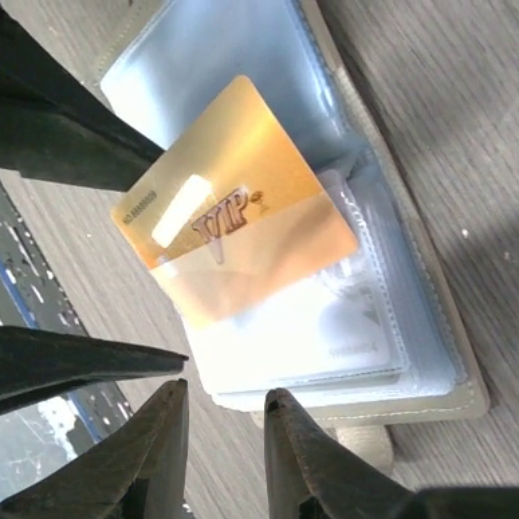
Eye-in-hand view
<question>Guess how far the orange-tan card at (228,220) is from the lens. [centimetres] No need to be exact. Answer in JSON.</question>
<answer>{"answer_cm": 17}</answer>
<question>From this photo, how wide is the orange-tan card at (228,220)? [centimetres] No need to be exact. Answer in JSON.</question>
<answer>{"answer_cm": 5}</answer>
